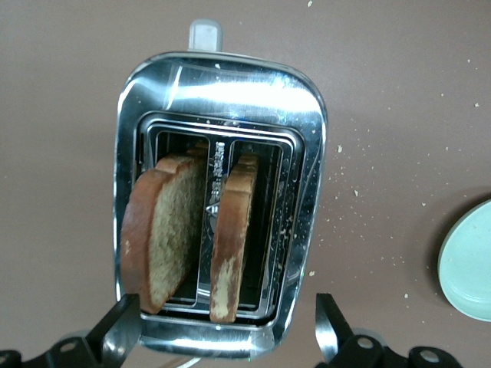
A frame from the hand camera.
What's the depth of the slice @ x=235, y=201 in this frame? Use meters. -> 0.185
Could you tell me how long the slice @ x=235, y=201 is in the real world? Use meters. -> 0.120
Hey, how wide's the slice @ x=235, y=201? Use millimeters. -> 19
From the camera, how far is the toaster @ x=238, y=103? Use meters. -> 0.198
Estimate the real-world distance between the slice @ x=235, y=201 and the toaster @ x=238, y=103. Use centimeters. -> 6.6
